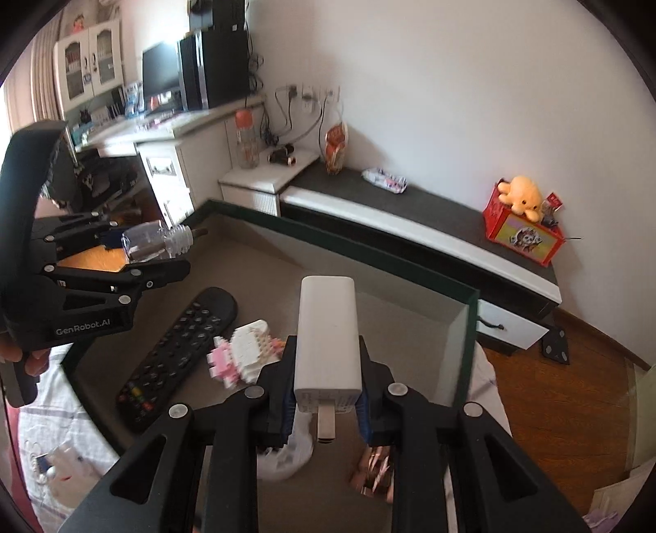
Between pixel [135, 317] and pixel [315, 289], how far is it in inches? No need to be exact. Leave out the unit. -> 8
Estimate how far from the lens pixel [135, 317] is. Measure in inches. No need to be exact. Leave out the unit. -> 8
Judge whether pixel [304, 66] lies more than 70 inches away from the camera. Write 1 for yes and 0 for no. -> 0
Checking: how far is pixel [270, 232] from my camera right now in inches? No need to be exact. Leave out the unit. -> 9
Quick check: how far is pixel [342, 265] from pixel [240, 358] in inches? No need to be exact. Leave out the unit. -> 5
